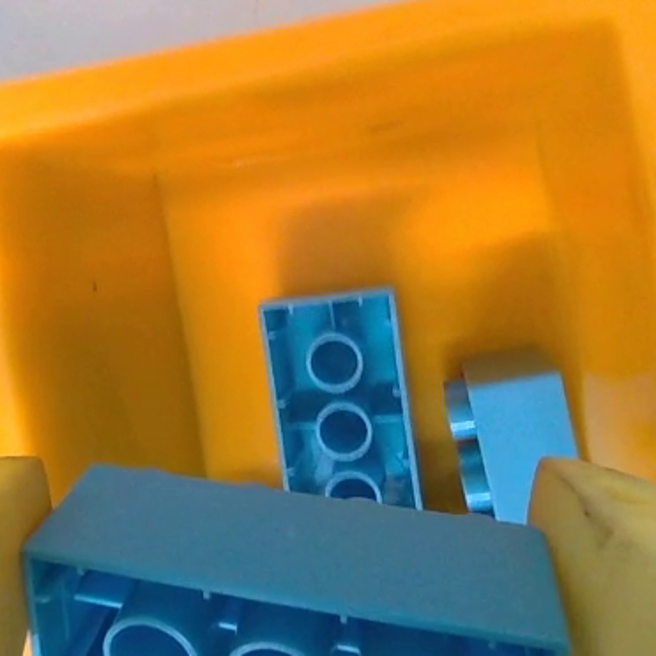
### Find the blue lego seen at (292,584) in the image. Is the yellow-orange container seen at (73,228) to the right or left of it?
left

### Which is it for the blue lego seen at (292,584) to reach the yellow-orange container seen at (73,228): farther from the camera, or closer to it?
farther

### Given the blue lego seen at (292,584), is the yellow-orange container seen at (73,228) down or up from it in the picture?
up

